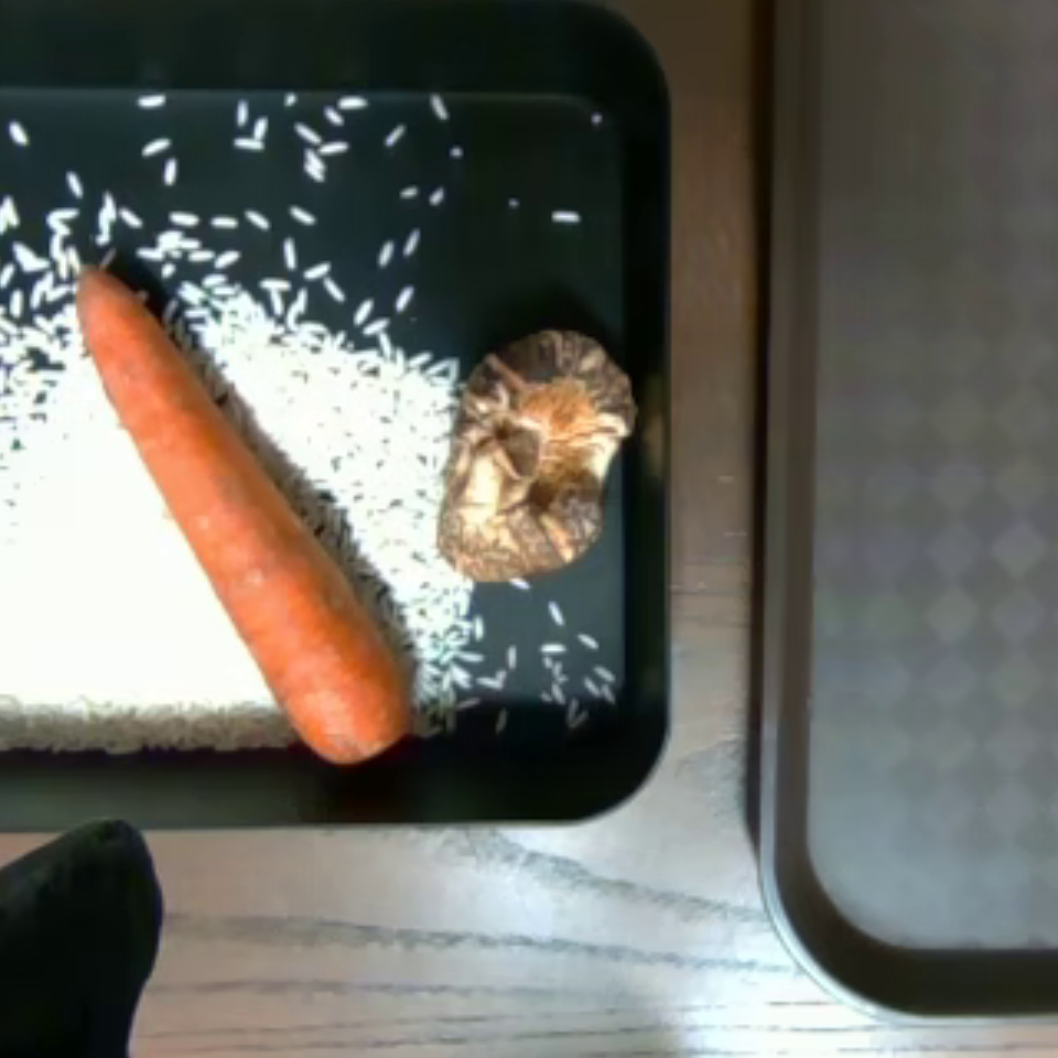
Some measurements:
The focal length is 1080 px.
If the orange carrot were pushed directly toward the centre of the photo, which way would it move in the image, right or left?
right
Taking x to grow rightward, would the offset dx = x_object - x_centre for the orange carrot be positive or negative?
negative
